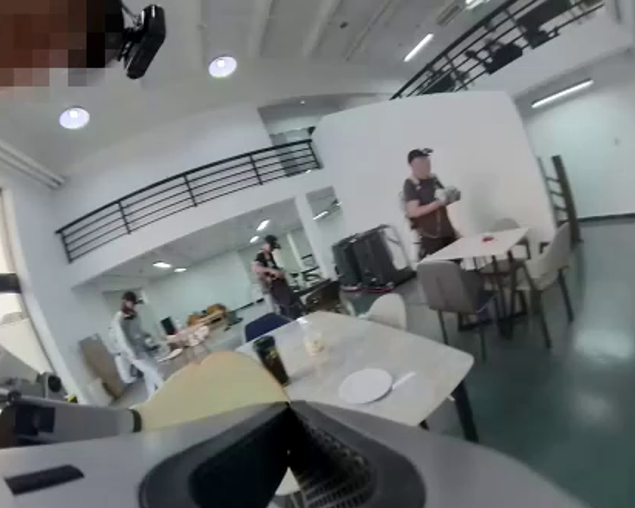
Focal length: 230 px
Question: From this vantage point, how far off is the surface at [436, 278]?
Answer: 1419 millimeters.

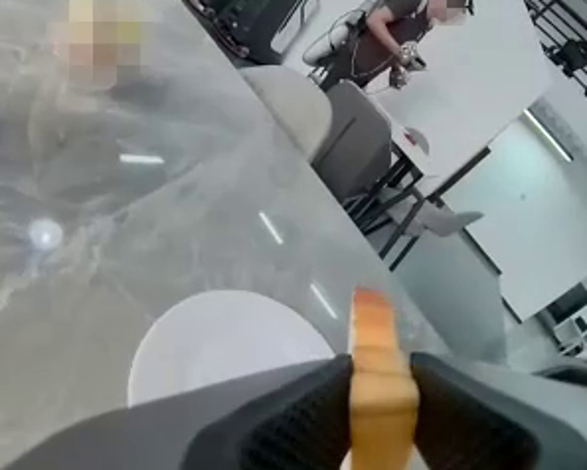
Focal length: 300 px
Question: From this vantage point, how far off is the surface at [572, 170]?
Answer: 2888 millimeters.

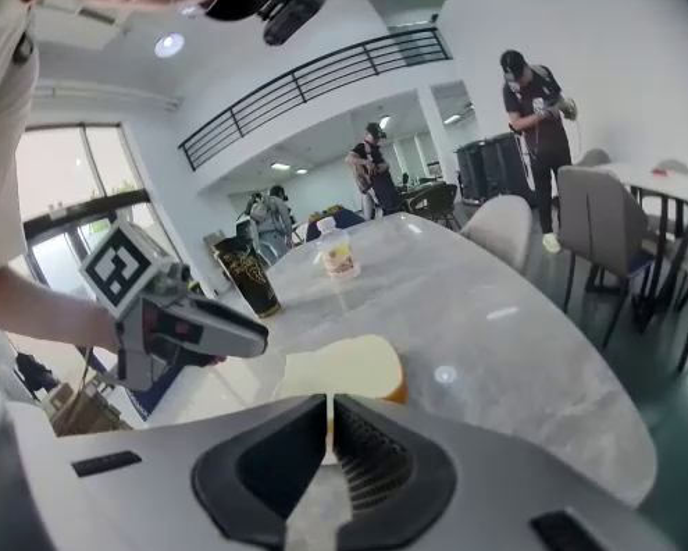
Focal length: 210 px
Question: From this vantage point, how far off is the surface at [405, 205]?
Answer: 2275 millimeters.

